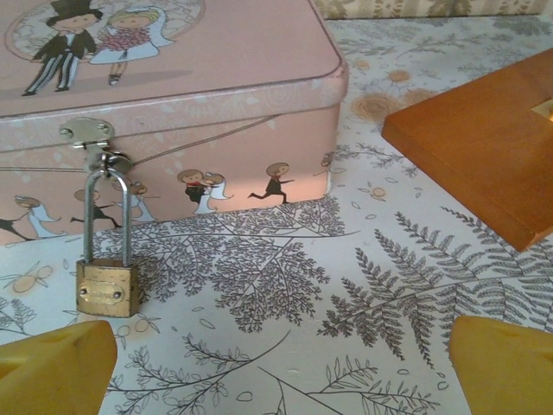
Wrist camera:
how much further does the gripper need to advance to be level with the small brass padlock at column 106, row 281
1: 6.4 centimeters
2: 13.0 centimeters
1
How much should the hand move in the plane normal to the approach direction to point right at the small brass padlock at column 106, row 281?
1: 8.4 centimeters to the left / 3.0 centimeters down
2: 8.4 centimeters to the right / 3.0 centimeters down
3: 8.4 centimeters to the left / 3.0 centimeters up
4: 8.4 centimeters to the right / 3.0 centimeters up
1
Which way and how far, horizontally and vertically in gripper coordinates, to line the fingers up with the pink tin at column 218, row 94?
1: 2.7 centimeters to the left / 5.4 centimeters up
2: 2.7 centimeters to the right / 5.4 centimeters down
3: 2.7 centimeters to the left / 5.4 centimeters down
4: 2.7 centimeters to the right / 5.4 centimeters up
1
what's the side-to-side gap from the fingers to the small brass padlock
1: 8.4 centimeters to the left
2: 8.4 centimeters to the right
1
